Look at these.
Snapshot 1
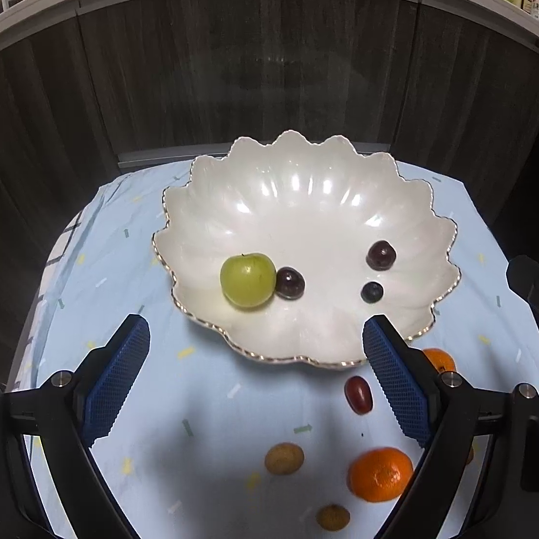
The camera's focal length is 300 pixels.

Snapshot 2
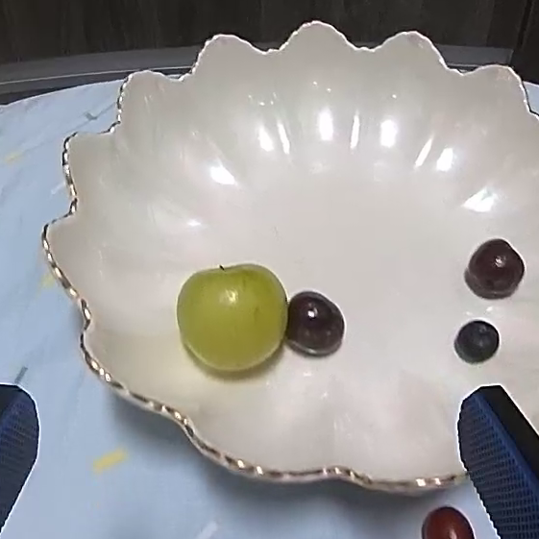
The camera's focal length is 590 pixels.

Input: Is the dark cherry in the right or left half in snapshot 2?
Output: right
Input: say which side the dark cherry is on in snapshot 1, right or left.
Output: right
